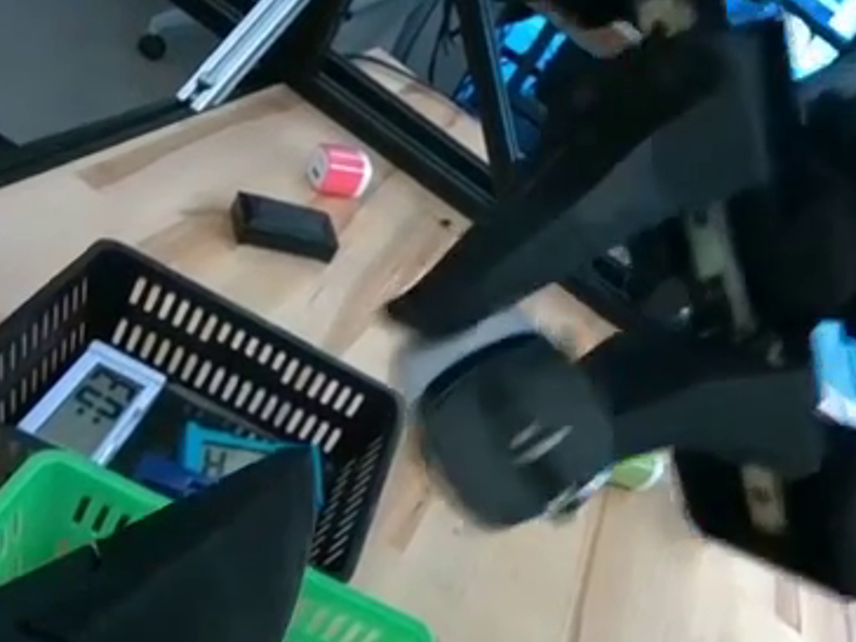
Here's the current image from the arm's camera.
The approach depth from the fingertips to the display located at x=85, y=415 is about 0.190 meters.
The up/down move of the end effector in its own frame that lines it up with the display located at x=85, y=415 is 0.078 meters down.
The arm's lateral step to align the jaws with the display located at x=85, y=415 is 0.196 meters left.
